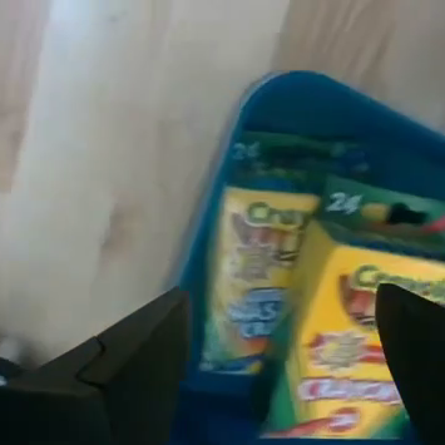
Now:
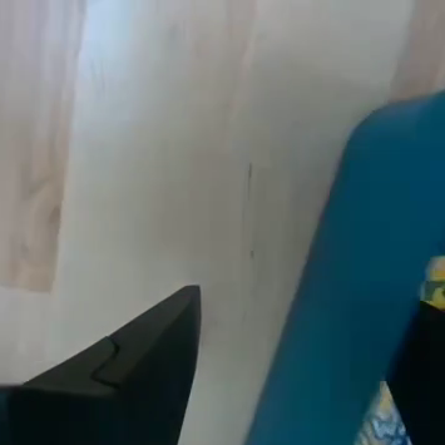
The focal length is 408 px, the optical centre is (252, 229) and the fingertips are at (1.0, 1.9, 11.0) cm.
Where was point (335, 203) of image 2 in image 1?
[218, 148]
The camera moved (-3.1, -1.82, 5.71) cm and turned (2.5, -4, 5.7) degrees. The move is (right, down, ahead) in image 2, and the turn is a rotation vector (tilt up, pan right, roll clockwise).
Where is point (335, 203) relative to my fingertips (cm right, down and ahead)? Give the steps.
In image 1: (218, 148)
Lens distortion: small
With the camera's turn undone = (218, 148) rotated by (-2.5, 4, -5.7) degrees = (240, 169)
Shift in x = 240 - 335 = -95 px
Pixels from centre = 240 - 252 = -12 px
Depth = (focal length · move right - pixels from centre · move ahead) / shift = (408 · (-3.1) - (-12) · 5.71) / (-95) = (-1264.8 - (-68.52)) / (-95) = -1196.28 / (-95) = 12.6 cm
Right of the camera = (x - centre x) · depth / focal length = (335 - 252) · 12.6 / 408 = 2.6 cm
Down from the camera = (y - centre y) · depth / focal length = (203 - 229) · 12.6 / 408 = -0.8 cm
Offset = (right, down, depth) - fingertips = (2.6, -0.8, 12.6) - (1.0, 1.9, 11.0) = (1.6, -2.7, 1.6) cm
Would the fingertips close on that exact spot? no
